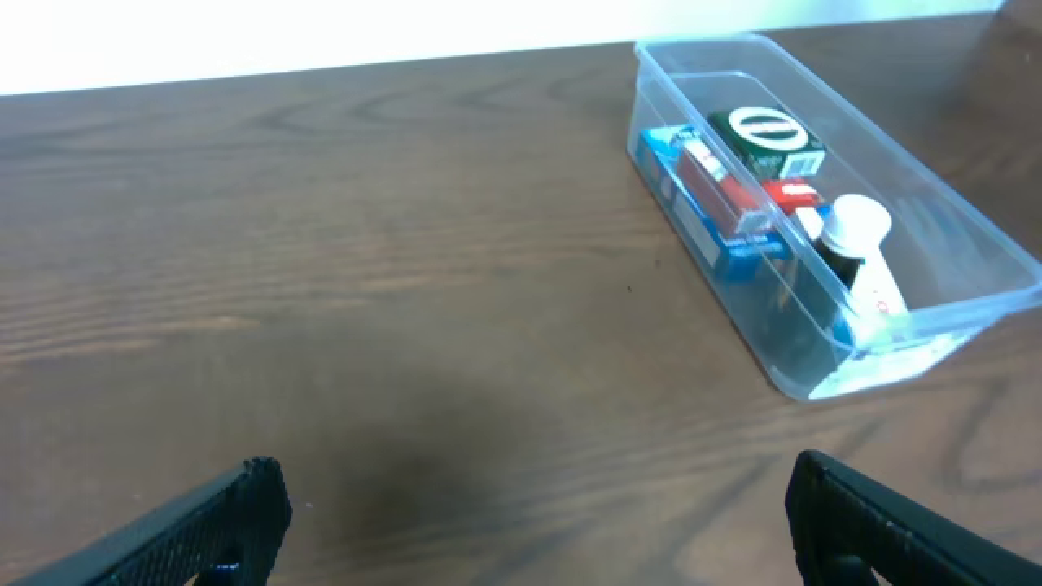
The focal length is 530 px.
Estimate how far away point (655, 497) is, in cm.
29.4
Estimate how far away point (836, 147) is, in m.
0.403
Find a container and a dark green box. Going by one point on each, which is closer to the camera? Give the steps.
Container: pixel (967, 275), depth: about 32.4 cm
Dark green box: pixel (779, 152), depth: about 36.5 cm
Comparison: 32.4 < 36.5
Answer: container
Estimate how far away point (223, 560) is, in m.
0.080
